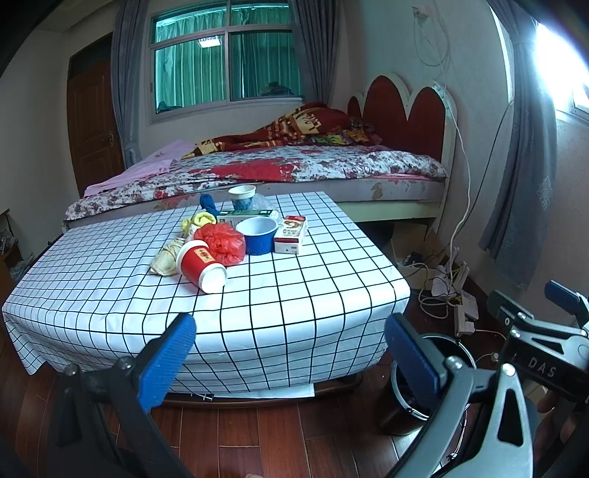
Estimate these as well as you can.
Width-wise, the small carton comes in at 57 mm.
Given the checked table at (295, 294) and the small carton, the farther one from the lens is the small carton.
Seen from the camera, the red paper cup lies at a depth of 338 mm.
